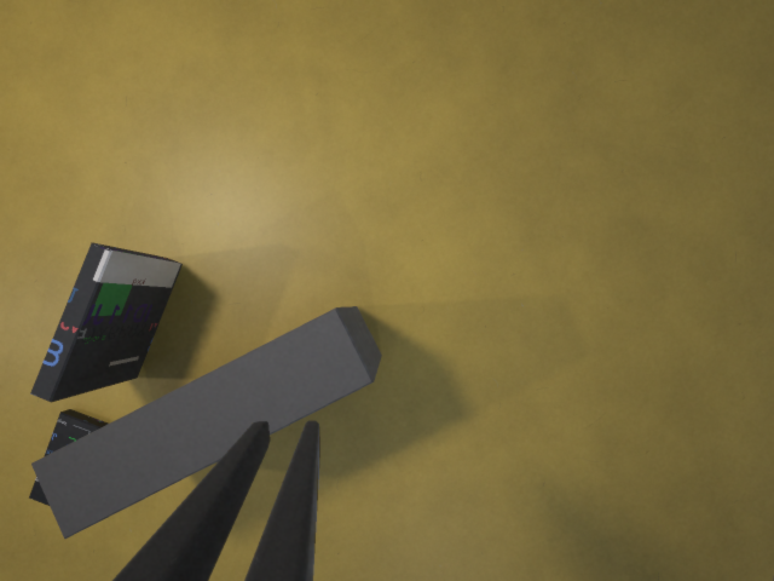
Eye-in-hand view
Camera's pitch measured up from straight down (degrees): 3°
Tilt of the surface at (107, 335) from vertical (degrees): 0°
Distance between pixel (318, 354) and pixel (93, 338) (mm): 128 millimetres
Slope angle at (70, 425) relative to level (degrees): 1°
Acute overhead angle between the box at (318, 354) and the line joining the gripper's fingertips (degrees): 27°
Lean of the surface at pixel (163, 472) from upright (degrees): 90°
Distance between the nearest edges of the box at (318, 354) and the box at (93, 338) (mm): 23 millimetres
